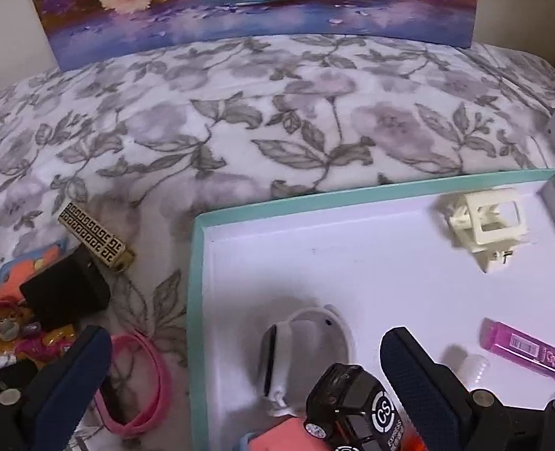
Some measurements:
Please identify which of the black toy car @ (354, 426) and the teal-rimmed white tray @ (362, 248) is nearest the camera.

black toy car

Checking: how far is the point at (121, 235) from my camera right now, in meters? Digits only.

0.220

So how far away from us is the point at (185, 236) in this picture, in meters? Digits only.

0.216

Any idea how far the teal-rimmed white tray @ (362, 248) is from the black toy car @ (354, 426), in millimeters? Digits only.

115

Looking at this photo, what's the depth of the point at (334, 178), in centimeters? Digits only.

23.3

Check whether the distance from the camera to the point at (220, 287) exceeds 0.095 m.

Yes

